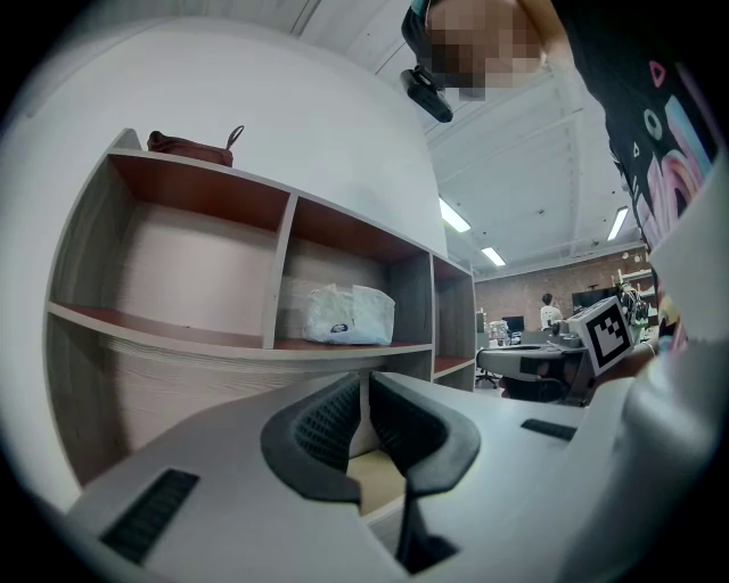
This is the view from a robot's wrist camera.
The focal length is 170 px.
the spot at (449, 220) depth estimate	2.776 m
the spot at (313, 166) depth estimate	0.373 m
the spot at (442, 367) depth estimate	0.398 m
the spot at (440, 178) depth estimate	1.988 m
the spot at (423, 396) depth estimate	0.071 m
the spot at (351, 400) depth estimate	0.092 m
